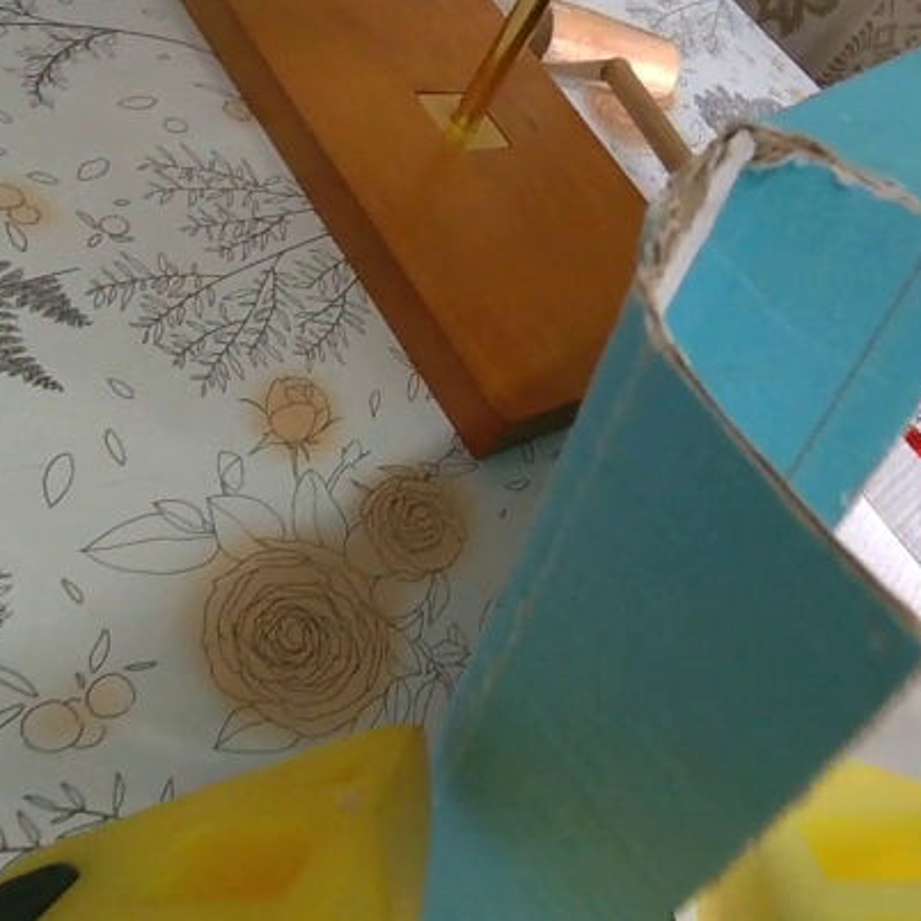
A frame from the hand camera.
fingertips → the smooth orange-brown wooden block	19.0 centimetres.
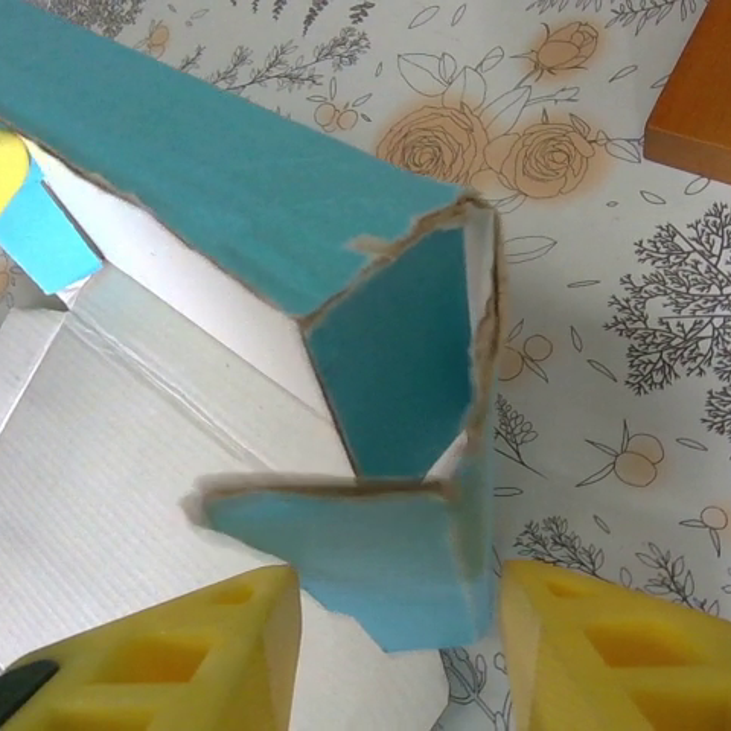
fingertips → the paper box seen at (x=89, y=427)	19.2 centimetres.
